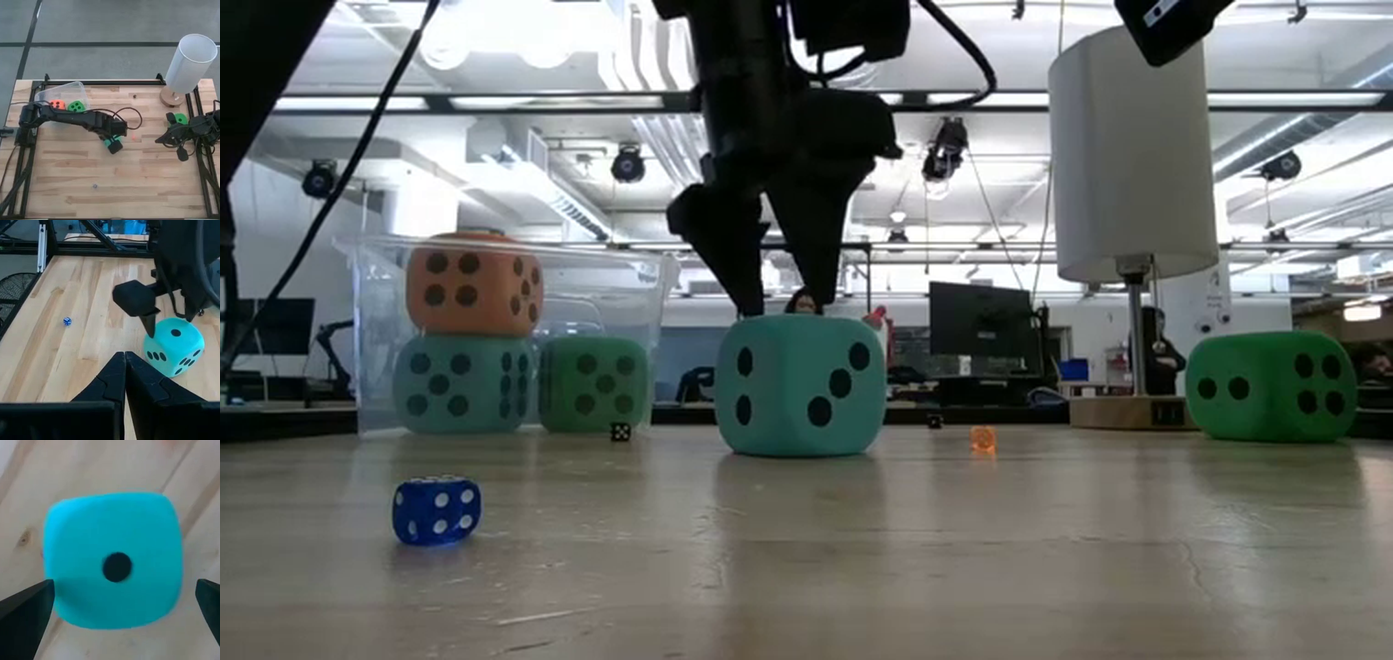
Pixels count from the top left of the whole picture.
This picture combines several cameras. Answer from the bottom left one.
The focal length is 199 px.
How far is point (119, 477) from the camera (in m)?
0.181
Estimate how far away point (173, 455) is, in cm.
18.0
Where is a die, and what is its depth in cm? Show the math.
Position in the image: (123, 587)
Opposite edges: (43, 565), (182, 557)
Span in the image = √((182 − 43)² + (565 − 557)²) = 139 px
Physical span ≈ 7.9 cm
Depth = focal length × physical span ÷ span in the image = 199 × 7.9 ÷ 139 = 11.3 cm
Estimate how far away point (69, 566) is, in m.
0.111
